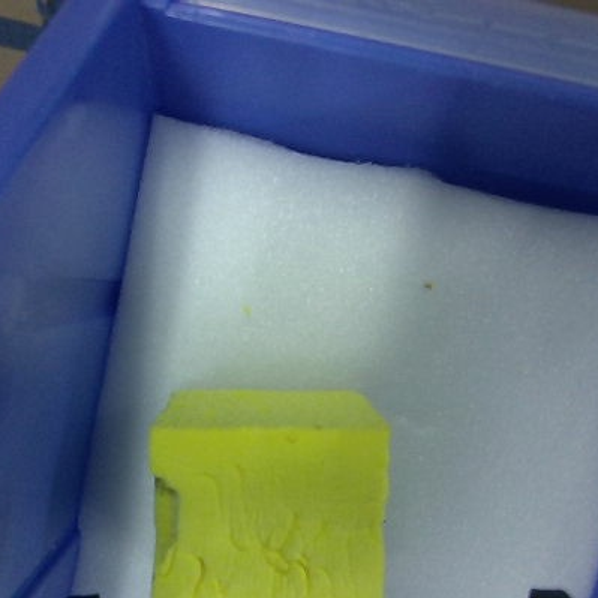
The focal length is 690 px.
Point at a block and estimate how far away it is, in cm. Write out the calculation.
Pixel: (273, 478)
Opposite edges: (156, 530), (383, 533)
Size in the image = sqrt((383 - 156)**2 + (533 - 530)**2) = 227 px
Actual size ~ 5.4 cm
Distance from the camera = focal length * actual size / size in the image = 690 * 5.4 / 227 = 16.4 cm
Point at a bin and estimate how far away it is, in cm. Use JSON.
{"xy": [523, 101], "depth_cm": 18.3}
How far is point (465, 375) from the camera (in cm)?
21.9
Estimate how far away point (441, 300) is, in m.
0.218
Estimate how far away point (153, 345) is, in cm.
21.8
